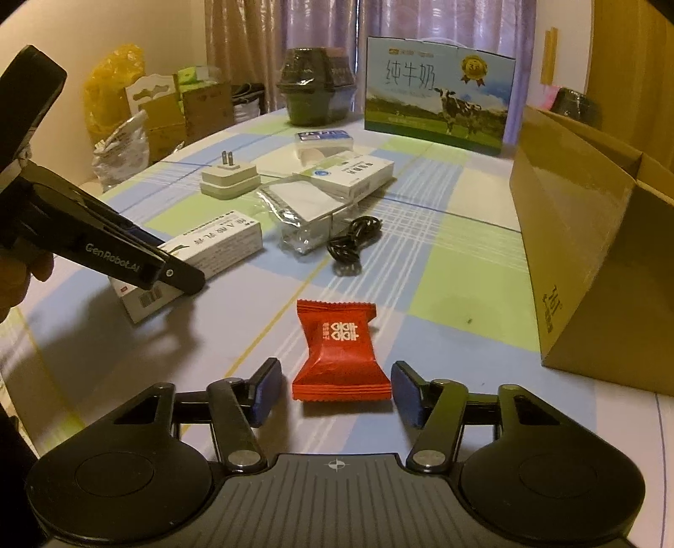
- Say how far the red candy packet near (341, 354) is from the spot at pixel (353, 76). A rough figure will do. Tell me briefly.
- Roughly 70cm.
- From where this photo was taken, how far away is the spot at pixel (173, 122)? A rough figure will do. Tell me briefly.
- 102cm or so.
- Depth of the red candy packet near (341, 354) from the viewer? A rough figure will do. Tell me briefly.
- 14cm.
